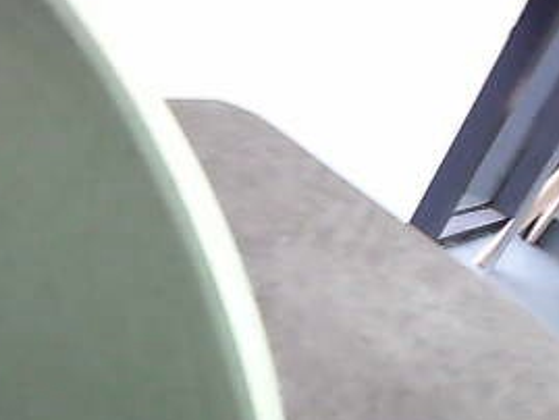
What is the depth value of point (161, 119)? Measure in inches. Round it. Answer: 4 in.
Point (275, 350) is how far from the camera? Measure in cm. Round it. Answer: 64 cm.
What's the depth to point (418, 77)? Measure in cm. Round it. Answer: 135 cm.
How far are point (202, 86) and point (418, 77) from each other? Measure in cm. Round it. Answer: 46 cm.
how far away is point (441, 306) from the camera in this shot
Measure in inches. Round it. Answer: 32 in.
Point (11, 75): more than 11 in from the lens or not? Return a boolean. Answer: False
